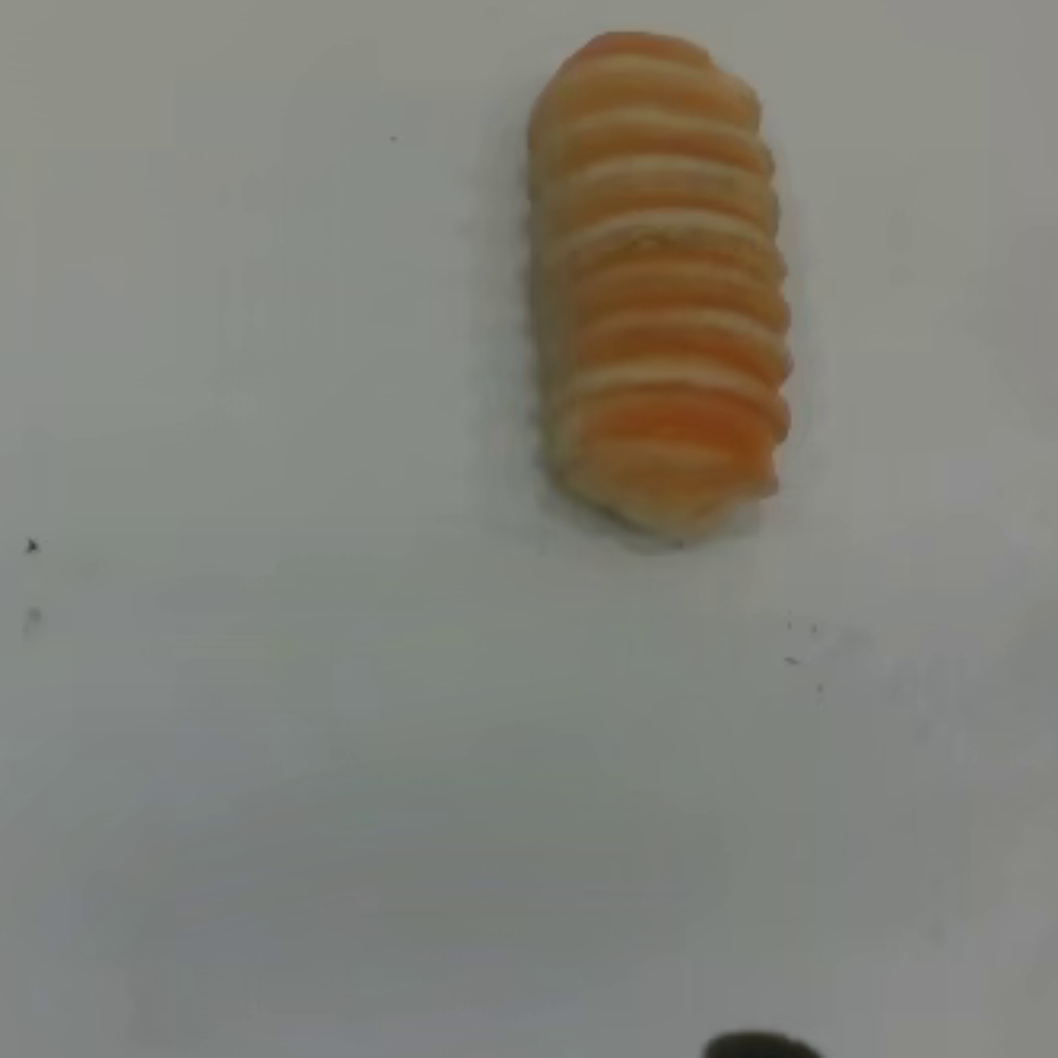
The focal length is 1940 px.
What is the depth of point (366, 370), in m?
0.52
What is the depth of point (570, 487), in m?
0.50
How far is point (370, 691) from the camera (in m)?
0.47
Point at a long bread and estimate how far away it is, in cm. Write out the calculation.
Location: (662, 287)
Opposite edges: (528, 290), (782, 281)
Apparent span = sqrt((782 - 528)^2 + (290 - 281)^2) = 254 px
Actual span: about 6.6 cm
Depth = focal length * actual span / apparent span = 1940 * 6.6 / 254 = 50.4 cm
